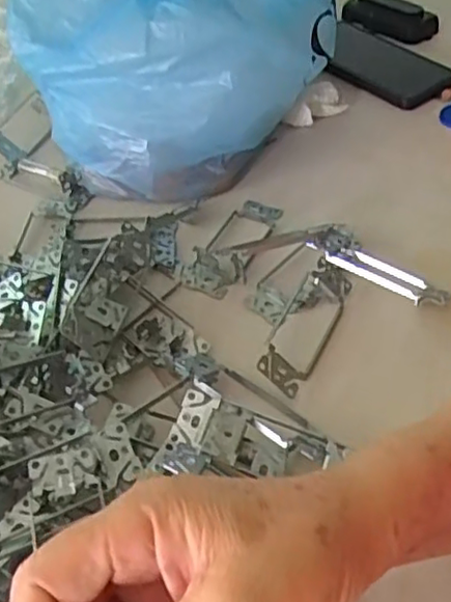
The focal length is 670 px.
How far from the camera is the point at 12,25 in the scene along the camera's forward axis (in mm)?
539

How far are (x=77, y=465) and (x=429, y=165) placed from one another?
378 mm

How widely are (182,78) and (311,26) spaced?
12.6cm

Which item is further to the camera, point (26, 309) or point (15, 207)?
point (15, 207)

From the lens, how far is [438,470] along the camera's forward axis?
0.919 ft

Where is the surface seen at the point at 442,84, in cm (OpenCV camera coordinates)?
(20.9, -20.9, 63.1)

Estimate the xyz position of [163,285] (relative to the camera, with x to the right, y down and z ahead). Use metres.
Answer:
(-0.046, -0.011, 0.499)

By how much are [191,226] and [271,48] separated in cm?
15.5

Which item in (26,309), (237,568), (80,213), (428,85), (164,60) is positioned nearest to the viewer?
(237,568)

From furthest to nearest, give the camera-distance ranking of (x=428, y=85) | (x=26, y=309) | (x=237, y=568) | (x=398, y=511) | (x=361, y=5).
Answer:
(x=361, y=5), (x=428, y=85), (x=26, y=309), (x=398, y=511), (x=237, y=568)

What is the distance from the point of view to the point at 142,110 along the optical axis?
20.58 inches

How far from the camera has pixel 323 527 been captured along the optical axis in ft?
0.784

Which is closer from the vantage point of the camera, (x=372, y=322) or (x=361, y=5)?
(x=372, y=322)

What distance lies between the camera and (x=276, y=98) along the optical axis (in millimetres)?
547

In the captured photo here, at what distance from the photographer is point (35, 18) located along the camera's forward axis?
1.761 feet

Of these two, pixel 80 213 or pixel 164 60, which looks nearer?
pixel 164 60

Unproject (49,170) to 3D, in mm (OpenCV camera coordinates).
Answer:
(-156, -115, 585)

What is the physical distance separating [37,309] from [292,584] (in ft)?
0.888

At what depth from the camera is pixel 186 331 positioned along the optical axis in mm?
455

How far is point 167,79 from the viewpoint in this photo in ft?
1.669

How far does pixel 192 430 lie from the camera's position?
0.387 metres

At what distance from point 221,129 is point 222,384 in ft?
0.697

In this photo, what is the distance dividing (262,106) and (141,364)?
0.786 feet
